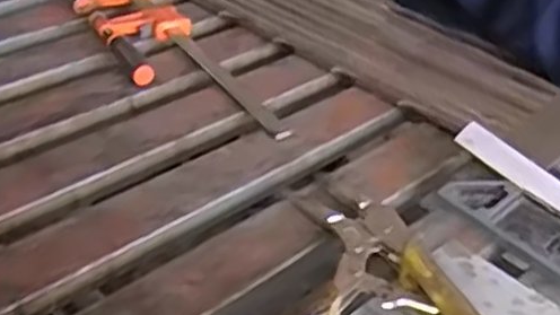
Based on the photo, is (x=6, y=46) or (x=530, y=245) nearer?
(x=530, y=245)

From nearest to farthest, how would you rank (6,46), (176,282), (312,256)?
(176,282), (312,256), (6,46)

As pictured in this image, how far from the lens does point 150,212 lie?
20.99 inches

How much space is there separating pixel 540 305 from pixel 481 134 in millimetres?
134

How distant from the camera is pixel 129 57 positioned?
0.711 metres

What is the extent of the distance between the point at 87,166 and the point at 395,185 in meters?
0.232

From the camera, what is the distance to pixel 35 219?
21.07 inches

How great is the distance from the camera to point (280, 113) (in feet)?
2.193

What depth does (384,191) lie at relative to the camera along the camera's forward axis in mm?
593

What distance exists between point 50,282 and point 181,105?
0.734ft

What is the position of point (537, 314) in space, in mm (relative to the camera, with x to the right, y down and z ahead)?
(158, 97, 504)

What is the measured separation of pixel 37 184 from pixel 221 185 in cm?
13.2

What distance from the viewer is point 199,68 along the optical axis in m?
0.713

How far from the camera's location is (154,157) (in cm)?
59.7

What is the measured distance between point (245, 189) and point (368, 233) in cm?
10.0

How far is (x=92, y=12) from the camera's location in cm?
76.0

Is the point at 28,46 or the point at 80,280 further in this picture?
the point at 28,46

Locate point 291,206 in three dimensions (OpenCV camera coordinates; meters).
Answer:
(0.008, 0.035, 0.561)

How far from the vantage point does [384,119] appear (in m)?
0.679

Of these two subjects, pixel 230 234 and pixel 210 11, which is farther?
pixel 210 11

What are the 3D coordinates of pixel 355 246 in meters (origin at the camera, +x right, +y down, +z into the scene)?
(0.048, 0.058, 0.517)

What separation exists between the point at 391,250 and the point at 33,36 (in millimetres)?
412

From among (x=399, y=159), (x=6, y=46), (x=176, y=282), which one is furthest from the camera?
(x=6, y=46)
